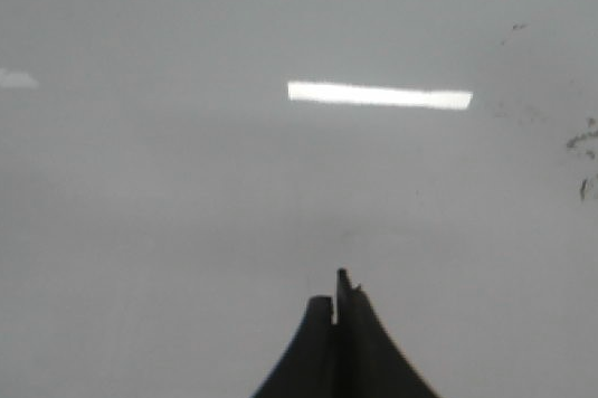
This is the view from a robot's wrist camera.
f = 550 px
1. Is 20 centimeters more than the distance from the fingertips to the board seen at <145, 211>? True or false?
false
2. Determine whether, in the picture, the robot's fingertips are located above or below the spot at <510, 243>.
below
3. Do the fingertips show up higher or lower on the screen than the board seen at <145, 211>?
lower
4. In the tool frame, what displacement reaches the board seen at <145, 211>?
left: 12.5 centimeters, down: 7.3 centimeters, forward: 23.9 centimeters
